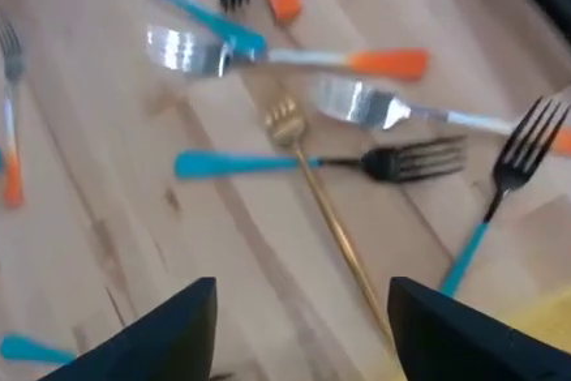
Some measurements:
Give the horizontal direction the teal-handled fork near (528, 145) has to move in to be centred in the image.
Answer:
Left
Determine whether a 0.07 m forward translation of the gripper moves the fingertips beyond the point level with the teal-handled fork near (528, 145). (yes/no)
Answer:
No
